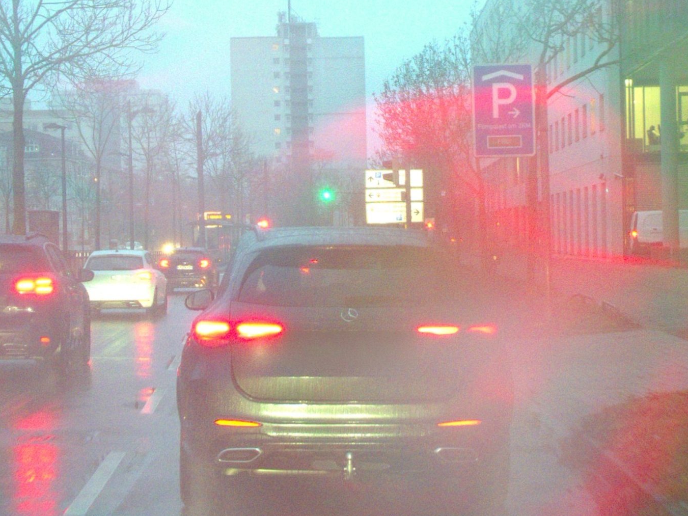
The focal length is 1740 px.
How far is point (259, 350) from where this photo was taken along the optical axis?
8812 mm

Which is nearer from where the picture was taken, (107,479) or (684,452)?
(107,479)

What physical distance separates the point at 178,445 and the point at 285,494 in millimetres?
588

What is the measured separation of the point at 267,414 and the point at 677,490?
2380 millimetres

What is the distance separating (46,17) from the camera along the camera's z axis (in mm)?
45146

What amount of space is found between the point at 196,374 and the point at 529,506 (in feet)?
5.88

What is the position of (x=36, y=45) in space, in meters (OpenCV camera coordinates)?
(-7.97, -5.47, 45.32)

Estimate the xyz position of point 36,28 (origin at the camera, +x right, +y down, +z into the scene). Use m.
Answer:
(-7.98, -5.90, 45.43)

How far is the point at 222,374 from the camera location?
8764 mm

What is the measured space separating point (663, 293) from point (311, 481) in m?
2.05

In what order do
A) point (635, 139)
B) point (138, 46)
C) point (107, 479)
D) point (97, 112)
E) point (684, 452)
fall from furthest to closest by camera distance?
point (635, 139), point (97, 112), point (138, 46), point (684, 452), point (107, 479)

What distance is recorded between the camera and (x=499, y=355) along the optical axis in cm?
894

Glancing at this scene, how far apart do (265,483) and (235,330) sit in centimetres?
78

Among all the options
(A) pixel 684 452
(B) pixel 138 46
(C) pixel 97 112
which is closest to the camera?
(A) pixel 684 452

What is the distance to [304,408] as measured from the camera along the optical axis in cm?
879

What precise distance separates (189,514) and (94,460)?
55 cm

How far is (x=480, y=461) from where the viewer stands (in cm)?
878

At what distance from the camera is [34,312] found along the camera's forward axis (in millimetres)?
19014

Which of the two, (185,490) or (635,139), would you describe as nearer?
(185,490)

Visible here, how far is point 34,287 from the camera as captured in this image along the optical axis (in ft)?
62.1

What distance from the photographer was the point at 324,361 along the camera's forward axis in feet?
28.9

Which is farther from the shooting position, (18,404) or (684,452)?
(18,404)

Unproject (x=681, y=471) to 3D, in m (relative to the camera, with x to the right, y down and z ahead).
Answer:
(1.97, 1.24, 10.17)
